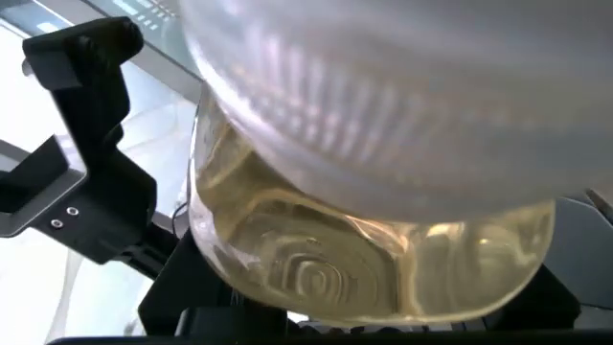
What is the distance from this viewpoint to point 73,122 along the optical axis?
0.478 ft

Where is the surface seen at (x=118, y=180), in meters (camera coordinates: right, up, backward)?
(-0.105, -0.006, -0.173)

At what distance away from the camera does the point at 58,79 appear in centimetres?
13.2

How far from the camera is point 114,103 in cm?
15.7

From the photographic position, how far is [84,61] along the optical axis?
0.435ft

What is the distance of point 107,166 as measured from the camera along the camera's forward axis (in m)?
0.168

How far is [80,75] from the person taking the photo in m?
0.133

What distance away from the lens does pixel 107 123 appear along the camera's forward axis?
15.8 centimetres

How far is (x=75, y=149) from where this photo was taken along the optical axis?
151mm

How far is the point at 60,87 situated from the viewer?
5.25 inches

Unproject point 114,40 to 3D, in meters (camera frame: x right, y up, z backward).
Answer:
(-0.091, 0.062, -0.147)

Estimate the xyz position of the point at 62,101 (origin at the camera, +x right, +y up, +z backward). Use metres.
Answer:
(-0.110, 0.031, -0.139)
